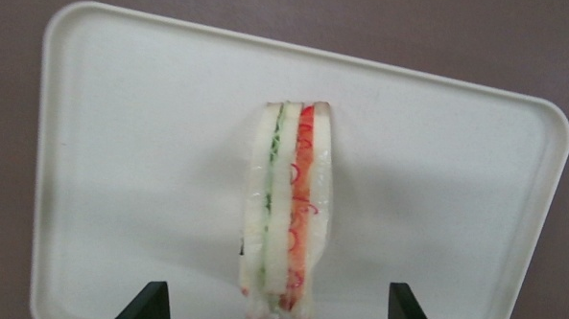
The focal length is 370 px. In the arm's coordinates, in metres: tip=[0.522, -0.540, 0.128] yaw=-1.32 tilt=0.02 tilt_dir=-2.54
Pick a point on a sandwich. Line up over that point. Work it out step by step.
Sandwich: pixel (288, 222)
Spot straight below the gripper: (288, 235)
Offset right in the image ≈ 0.000 m
Offset up in the image ≈ 0.008 m
Image right, in the arm's axes = (cos(yaw), sin(yaw)) = (cos(-1.32), sin(-1.32)) = (0.248, -0.969)
Image up, in the arm's axes = (-sin(yaw), cos(yaw)) = (0.969, 0.248)
Move = offset right * image right + offset up * image up = 0.000 * (0.248, -0.969) + 0.008 * (0.969, 0.248) = (0.008, 0.002) m
Target = tip + move = (0.522, -0.540) + (0.008, 0.002) = (0.530, -0.538) m
Length of the move = sqrt(0.008^2 + 0.002^2) = 0.008 m
Lined up to begin with (within 0.02 m)? 0.008 < 0.02, so yes
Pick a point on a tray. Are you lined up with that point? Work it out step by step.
Tray: pixel (116, 125)
Spot straight below the gripper: (288, 235)
Offset right in the image ≈ -0.129 m
Offset up in the image ≈ 0.064 m
Image right, in the arm's axes = (cos(yaw), sin(yaw)) = (cos(-1.32), sin(-1.32)) = (0.248, -0.969)
Image up, in the arm's axes = (-sin(yaw), cos(yaw)) = (0.969, 0.248)
Move = offset right * image right + offset up * image up = -0.129 * (0.248, -0.969) + 0.064 * (0.969, 0.248) = (0.030, 0.141) m
Target = tip + move = (0.522, -0.540) + (0.030, 0.141) = (0.552, -0.399) m
Length of the move = sqrt(0.030^2 + 0.141^2) = 0.144 m
Lined up (within 0.02 m)? 0.144 >= 0.02, so no
